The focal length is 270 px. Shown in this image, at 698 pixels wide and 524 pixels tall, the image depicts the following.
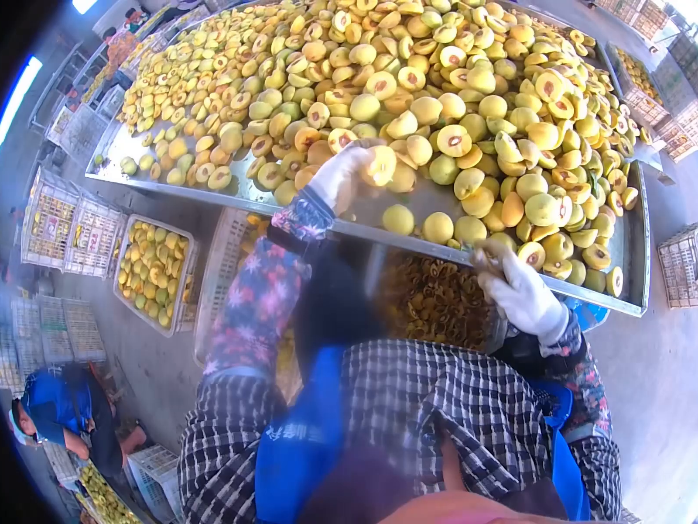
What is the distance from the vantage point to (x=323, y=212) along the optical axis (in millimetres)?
335

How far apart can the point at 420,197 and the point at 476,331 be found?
1.288 feet

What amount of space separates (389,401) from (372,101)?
51.9 cm

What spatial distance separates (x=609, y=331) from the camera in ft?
2.12

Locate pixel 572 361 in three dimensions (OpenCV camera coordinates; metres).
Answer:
(0.288, 0.133, 0.243)

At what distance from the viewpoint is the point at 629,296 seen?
0.34m

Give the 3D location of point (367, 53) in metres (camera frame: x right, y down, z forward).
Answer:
(0.023, -0.485, 0.486)

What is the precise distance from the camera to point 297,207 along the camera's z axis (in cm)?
32.4

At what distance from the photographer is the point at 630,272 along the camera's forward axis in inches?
13.93

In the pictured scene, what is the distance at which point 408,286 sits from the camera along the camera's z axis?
70.8 cm

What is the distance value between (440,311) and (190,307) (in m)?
0.86

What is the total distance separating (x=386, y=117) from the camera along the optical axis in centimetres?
50.2

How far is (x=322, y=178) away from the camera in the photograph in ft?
1.06

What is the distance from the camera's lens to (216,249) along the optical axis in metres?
0.77

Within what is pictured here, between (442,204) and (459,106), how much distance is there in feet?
0.67

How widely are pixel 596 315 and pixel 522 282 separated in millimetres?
501

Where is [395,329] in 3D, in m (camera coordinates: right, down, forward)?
(0.118, 0.174, 0.669)

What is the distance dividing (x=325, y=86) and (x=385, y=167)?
1.278ft
